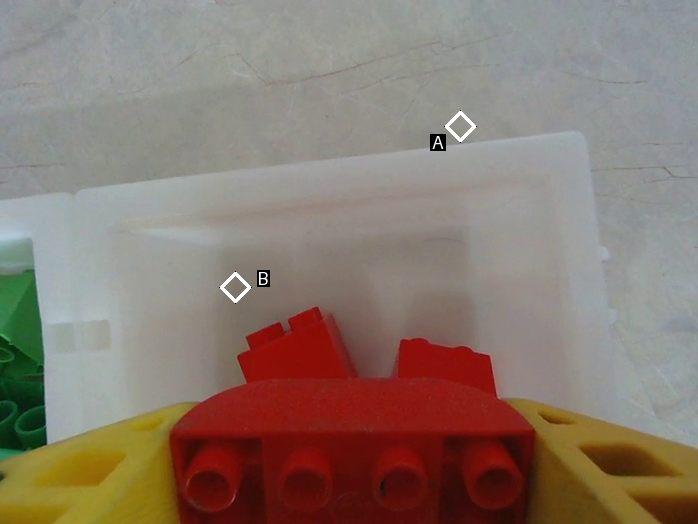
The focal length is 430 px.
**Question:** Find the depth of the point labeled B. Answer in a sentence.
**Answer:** It's about 6.9 inches away.

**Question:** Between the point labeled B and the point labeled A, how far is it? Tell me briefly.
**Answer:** Roughly 4.5 inches.

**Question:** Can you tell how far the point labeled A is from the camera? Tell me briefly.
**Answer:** 6.8 inches from the camera.

